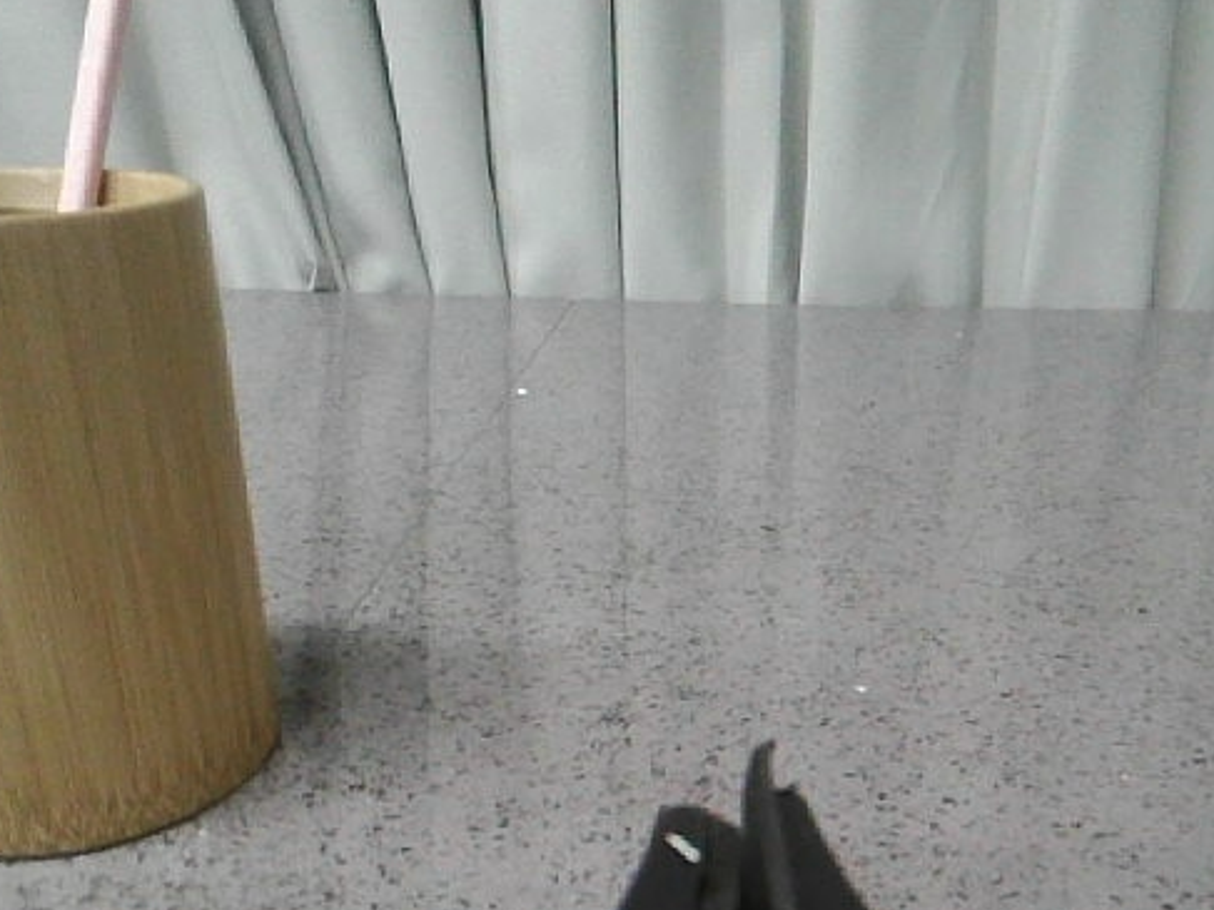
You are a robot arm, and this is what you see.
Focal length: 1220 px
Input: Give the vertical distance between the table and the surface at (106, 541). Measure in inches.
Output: 2.7
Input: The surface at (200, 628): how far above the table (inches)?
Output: 1.7
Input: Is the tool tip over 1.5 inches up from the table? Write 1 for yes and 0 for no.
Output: 1
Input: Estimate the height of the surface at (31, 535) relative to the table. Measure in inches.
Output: 2.8
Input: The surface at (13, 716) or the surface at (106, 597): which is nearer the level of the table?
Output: surface at (13, 716)
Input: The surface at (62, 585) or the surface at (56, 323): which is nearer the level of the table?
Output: surface at (62, 585)
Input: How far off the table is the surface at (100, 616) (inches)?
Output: 2.1
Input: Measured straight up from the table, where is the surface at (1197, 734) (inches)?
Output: 0.0
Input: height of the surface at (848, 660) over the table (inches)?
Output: 0.0
